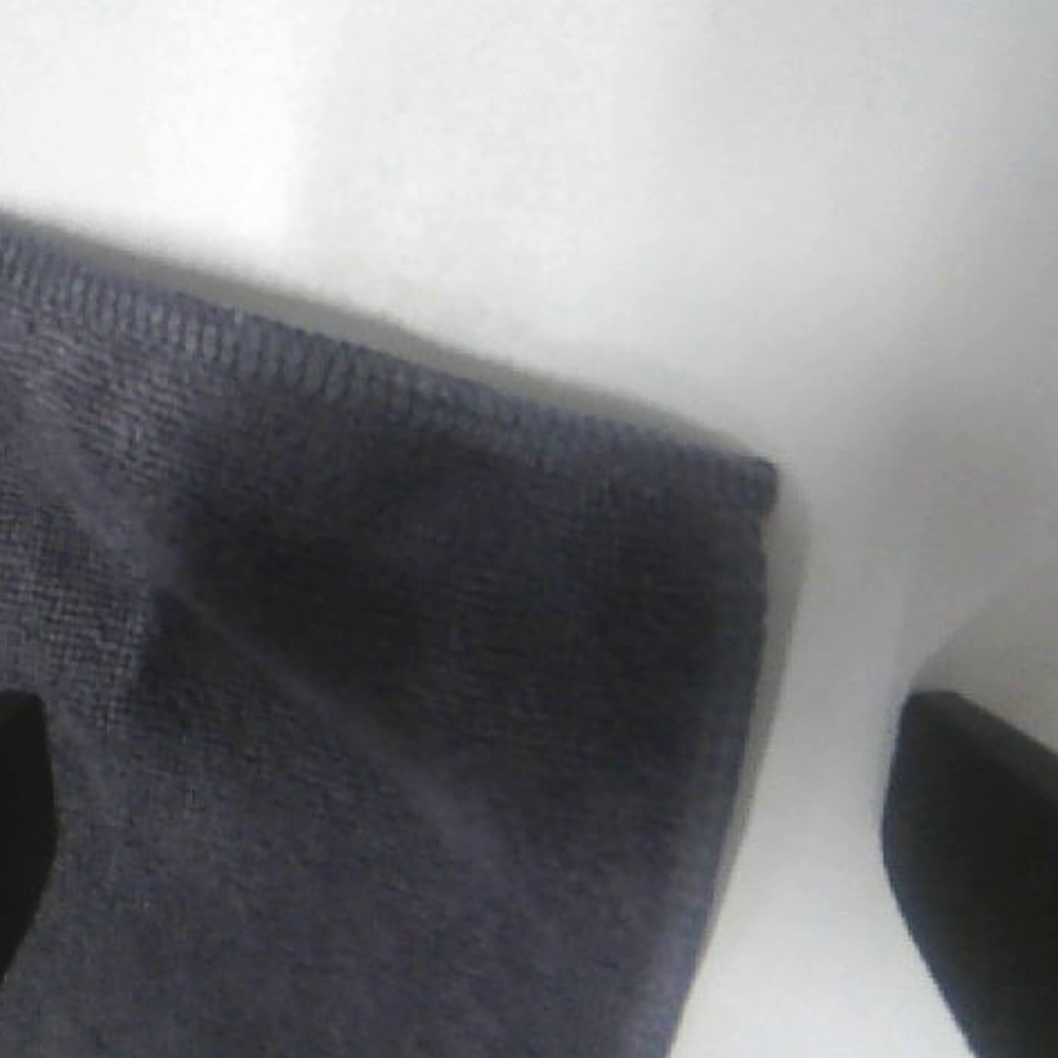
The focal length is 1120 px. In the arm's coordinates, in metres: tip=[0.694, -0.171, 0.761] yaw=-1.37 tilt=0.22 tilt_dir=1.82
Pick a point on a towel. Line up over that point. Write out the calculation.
Towel: at (385, 638)
Going straight down, the gripper lands at: (497, 703)
Error right in the image ~ -0.014 m
Error up in the image ~ 0.007 m
Image right, in the arm's axes = (cos(yaw), sin(yaw)) = (cos(-1.37), sin(-1.37)) = (0.199, -0.980)
Image up, in the arm's axes = (-sin(yaw), cos(yaw)) = (0.980, 0.199)
Move = error right * image right + error up * image up = -0.014 * (0.199, -0.980) + 0.007 * (0.980, 0.199) = (0.004, 0.015) m
New position = tip + move = (0.694, -0.171) + (0.004, 0.015) = (0.698, -0.156) m
Length of the move = sqrt(0.004**2 + 0.015**2) = 0.016 m
Lined up already (within 0.02 m)? 0.016 < 0.02, so yes
